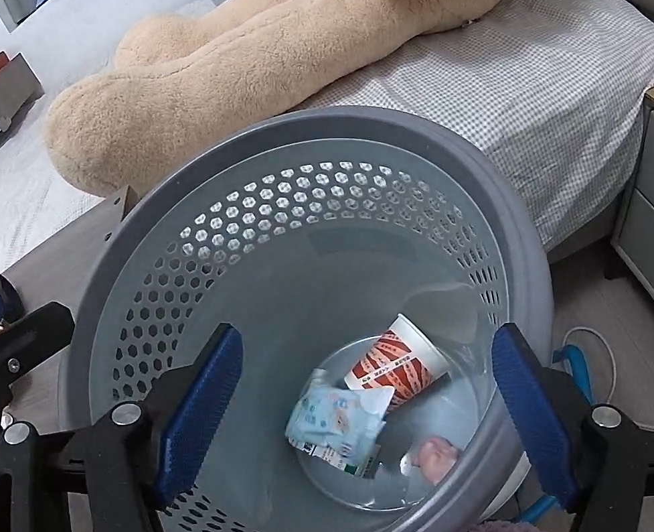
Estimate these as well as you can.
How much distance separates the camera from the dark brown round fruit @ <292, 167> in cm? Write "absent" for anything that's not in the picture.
absent
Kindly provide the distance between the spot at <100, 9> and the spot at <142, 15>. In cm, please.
about 21.2 cm
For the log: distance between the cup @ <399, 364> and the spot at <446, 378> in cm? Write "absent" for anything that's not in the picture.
about 6.5 cm
